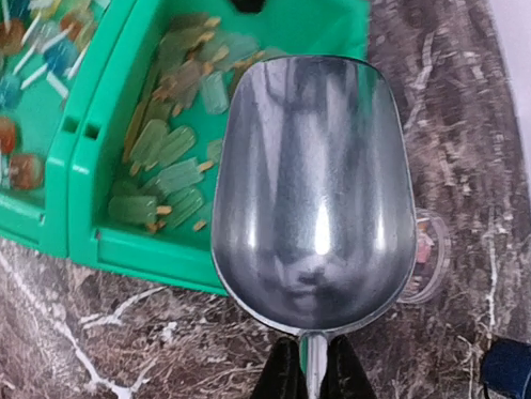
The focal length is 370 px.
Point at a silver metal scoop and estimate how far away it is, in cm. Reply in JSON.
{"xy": [314, 240], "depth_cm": 9.2}
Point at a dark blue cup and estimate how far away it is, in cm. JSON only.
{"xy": [516, 368], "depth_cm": 39.8}
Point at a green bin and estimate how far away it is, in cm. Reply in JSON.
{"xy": [310, 16], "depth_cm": 21.3}
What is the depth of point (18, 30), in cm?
17.2
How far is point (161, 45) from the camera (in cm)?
20.9
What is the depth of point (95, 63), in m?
0.135
